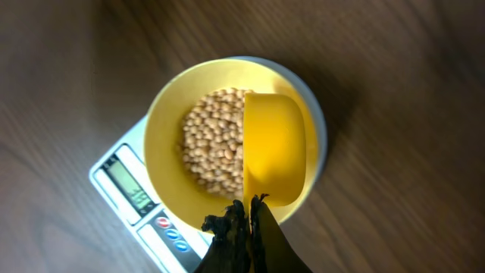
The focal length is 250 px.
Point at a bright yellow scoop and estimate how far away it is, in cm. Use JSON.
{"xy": [275, 143], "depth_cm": 11.0}
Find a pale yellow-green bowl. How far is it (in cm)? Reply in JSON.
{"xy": [224, 73], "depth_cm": 17.3}
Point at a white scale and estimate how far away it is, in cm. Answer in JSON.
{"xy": [172, 242], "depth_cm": 23.8}
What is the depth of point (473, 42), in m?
0.219
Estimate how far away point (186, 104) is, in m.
0.189
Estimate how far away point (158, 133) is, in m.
0.178
